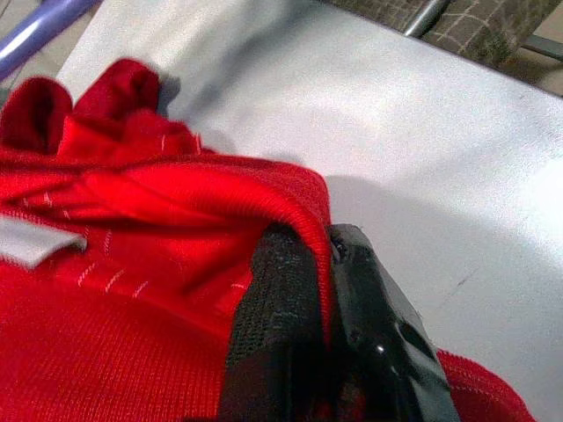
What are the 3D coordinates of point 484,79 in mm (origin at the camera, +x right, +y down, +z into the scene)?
(67, -45, 118)

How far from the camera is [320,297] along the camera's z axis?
0.062m

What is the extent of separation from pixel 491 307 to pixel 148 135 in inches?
7.25

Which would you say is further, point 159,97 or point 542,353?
point 159,97

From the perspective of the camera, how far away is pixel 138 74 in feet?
0.745

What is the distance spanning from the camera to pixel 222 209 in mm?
94

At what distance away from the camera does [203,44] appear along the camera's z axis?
0.226 meters

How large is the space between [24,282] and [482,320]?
0.137m

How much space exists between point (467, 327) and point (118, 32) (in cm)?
35.1

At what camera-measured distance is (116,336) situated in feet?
0.296

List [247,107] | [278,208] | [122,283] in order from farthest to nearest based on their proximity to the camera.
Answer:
[247,107]
[122,283]
[278,208]

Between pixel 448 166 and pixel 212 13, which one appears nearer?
pixel 448 166

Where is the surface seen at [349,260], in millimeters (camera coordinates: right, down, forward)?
(12, 9, 68)

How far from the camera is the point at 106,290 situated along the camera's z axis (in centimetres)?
10.7

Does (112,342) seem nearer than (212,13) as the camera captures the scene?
Yes

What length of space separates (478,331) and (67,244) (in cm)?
13.2

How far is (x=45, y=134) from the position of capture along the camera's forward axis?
0.266 m

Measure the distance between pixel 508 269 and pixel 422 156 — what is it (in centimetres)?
4.5

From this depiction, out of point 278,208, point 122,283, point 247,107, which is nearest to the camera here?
point 278,208

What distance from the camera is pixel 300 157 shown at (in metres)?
0.151

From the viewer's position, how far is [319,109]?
0.506 ft

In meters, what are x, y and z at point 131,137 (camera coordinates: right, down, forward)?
(-0.088, -0.043, 0.201)

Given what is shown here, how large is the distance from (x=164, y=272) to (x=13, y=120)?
226 millimetres
